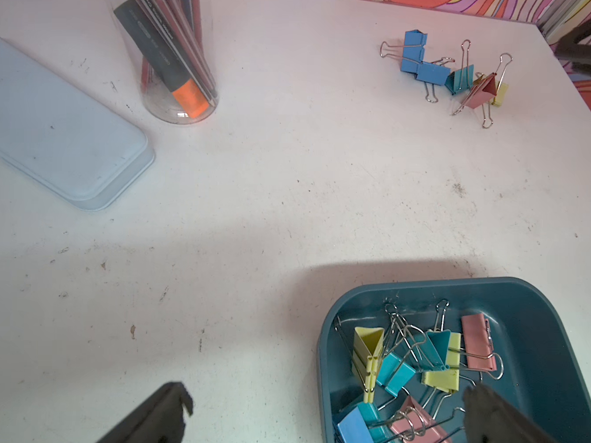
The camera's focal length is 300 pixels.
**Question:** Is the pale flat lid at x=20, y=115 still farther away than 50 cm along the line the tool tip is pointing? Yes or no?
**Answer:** no

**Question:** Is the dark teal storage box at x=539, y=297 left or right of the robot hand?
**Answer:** Pretty sure it's right.

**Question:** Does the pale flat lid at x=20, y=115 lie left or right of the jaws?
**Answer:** The pale flat lid at x=20, y=115? left.

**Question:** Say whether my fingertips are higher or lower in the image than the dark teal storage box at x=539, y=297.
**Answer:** The fingertips are lower in the image.

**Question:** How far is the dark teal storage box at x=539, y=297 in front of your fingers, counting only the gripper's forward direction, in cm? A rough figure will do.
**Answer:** Still 17 cm.

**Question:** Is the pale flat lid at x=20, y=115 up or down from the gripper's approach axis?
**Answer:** It's up in the gripper's frame.

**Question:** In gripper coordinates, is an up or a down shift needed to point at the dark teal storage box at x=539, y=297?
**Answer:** You'd move down.

